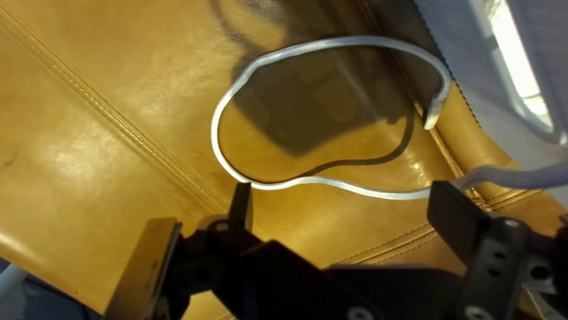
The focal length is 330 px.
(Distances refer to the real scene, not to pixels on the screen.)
Distance (the spot at pixel (354,175), the spot at pixel (50,239))	12.7 inches
the spot at pixel (535,215) depth from viewpoint	10.3 inches
range to the spot at pixel (339,154)	11.1 inches
the spot at pixel (220,143) camera range	11.2 inches
distance from camera to the spot at pixel (467,168)	10.9 inches
